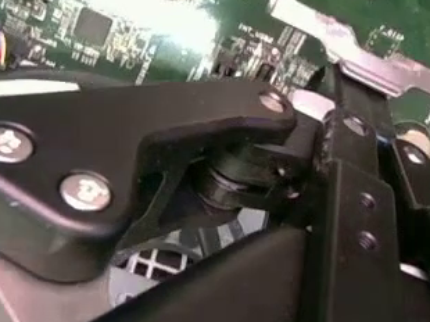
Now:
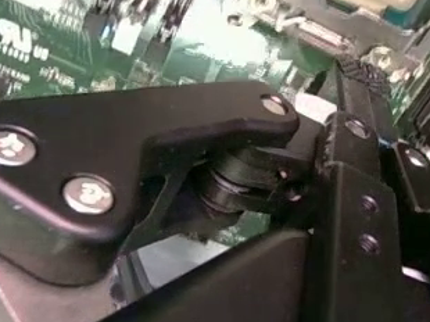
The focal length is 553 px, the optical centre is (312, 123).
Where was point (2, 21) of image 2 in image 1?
out of view
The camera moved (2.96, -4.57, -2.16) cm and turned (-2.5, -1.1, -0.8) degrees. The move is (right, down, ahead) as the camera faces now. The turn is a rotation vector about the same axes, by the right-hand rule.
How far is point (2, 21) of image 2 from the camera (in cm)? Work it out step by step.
In image 1: out of view, so can't triangulate
Depth by eye ≈ 18.6 cm
